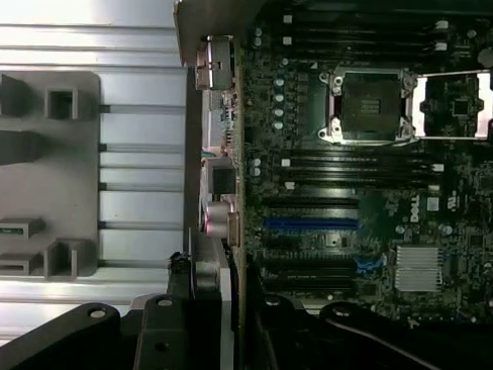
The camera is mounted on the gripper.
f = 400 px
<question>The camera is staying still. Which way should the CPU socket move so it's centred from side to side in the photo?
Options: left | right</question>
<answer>left</answer>
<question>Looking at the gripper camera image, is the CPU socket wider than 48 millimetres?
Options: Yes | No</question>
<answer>Yes</answer>
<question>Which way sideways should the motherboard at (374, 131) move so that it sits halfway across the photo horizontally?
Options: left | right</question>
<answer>left</answer>
